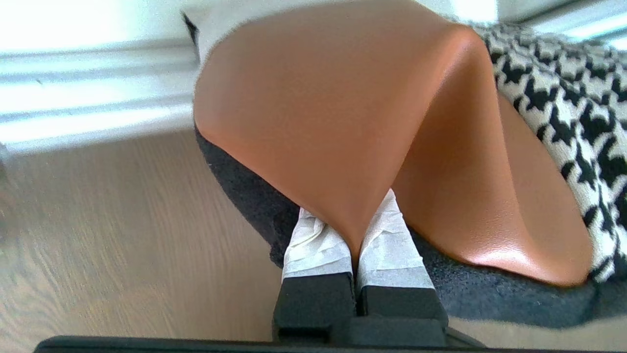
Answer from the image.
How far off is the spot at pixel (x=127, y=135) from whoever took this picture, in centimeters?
The camera is 42.8 cm from the spot at pixel (x=127, y=135).
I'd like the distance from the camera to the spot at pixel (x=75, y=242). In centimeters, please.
Depth: 44.4 cm.
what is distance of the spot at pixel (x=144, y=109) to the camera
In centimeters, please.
The spot at pixel (x=144, y=109) sits about 41.5 cm away.
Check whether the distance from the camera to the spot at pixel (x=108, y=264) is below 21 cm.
no
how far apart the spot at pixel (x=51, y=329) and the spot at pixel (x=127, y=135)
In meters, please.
About 0.288 m, straight-line.
